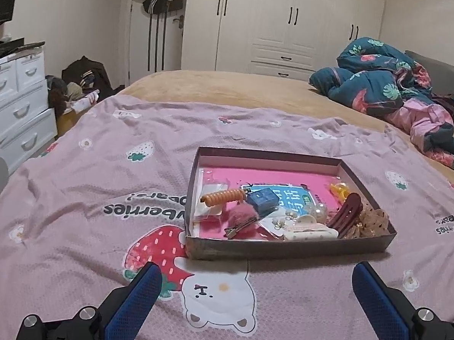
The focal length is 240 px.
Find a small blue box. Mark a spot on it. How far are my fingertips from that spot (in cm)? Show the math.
Where the fingertips would meet: pixel (255, 262), depth ≈ 13.1 cm
Small blue box: pixel (265, 201), depth ≈ 34.3 cm
Ahead = object depth − fingertip depth = 34.3 − 13.1 = 21.2 cm
Right of the fingertips ≈ 1.5 cm
Down from the fingertips ≈ -3.4 cm
Straight-line distance = √(ahead² + right² + down²) = √(21.2² + 1.5² + (-3.4)²) = 21.5 cm
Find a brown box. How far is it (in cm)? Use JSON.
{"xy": [208, 249], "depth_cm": 26.4}
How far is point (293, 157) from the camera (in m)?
0.465
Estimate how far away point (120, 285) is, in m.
0.214
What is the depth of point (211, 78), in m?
1.279
